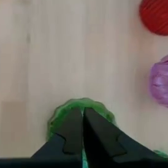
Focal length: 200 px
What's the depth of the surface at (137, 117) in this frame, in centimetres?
around 22.9 cm
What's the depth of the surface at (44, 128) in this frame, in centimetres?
around 20.5 cm
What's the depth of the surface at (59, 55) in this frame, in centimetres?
around 22.3 cm
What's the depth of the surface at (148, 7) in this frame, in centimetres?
around 23.8 cm
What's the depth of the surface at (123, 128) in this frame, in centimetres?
around 22.4 cm
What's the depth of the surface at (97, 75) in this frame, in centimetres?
around 22.8 cm
